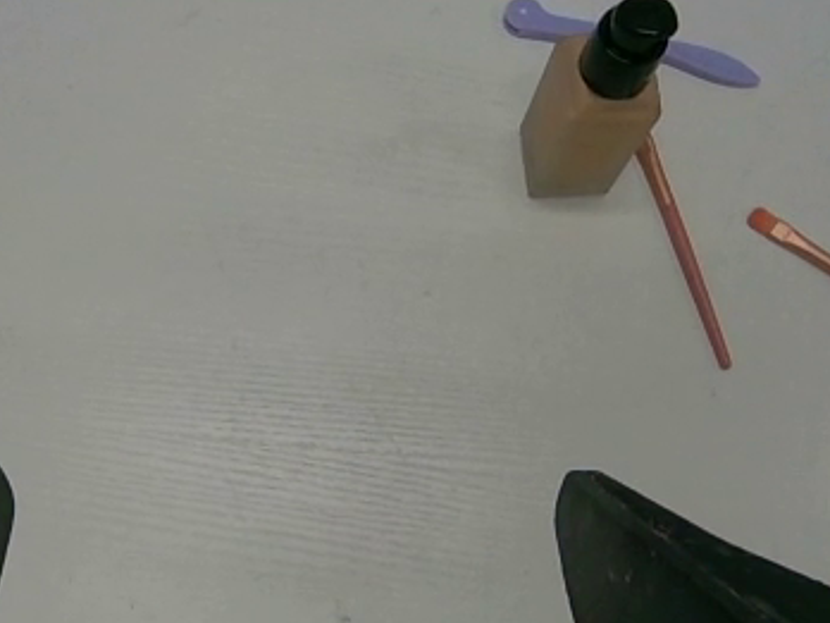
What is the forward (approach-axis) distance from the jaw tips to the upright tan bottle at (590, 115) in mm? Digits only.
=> 175
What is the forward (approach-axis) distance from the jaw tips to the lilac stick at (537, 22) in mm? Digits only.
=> 269
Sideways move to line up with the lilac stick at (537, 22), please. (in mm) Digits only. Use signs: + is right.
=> 94
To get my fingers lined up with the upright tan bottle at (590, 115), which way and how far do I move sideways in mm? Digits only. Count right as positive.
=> 93
